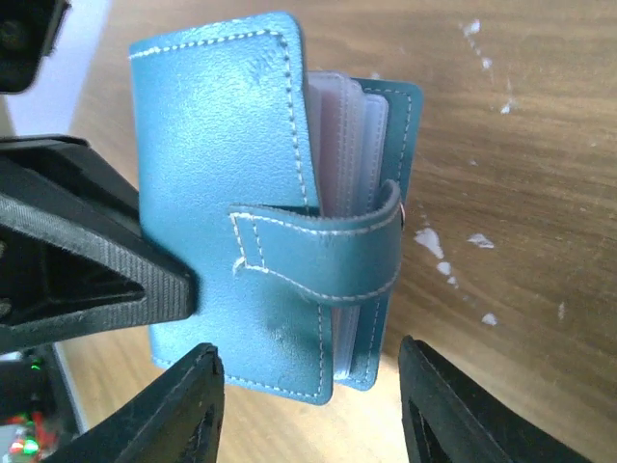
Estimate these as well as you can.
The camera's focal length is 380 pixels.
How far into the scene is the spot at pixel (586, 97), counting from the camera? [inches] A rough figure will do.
Relative to the camera, the spot at pixel (586, 97) sits at a depth of 5 in.
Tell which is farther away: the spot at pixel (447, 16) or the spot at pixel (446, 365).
Looking at the spot at pixel (447, 16) and the spot at pixel (446, 365), the one further back is the spot at pixel (447, 16).
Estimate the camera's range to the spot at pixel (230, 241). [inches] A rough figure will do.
Looking through the camera, the spot at pixel (230, 241) is about 4 in away.
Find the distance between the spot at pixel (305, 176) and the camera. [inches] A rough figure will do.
The spot at pixel (305, 176) is at a depth of 3 in.
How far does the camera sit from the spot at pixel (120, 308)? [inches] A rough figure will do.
From the look of it, the spot at pixel (120, 308) is 5 in from the camera.
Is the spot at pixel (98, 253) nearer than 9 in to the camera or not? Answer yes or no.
yes
